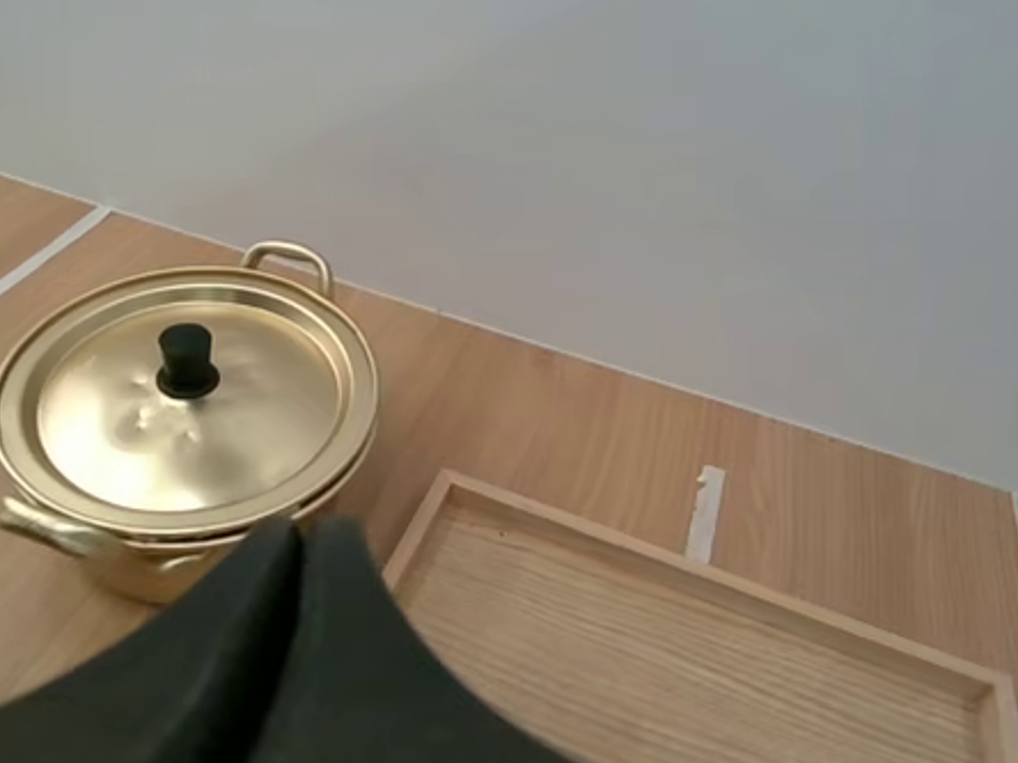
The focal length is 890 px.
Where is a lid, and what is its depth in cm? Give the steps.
Position in the image: (182, 404)
Edges: (5, 463), (366, 342)
Apparent size = sqrt((366 - 5)^2 + (463 - 342)^2) = 381 px
Actual size: about 16.7 cm
Distance = focal length * actual size / apparent size = 890 * 16.7 / 381 = 39.0 cm
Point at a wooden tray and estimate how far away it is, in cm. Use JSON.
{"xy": [753, 720], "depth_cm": 36.2}
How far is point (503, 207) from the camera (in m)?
0.52
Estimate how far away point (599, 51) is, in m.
0.45
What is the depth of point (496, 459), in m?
0.48
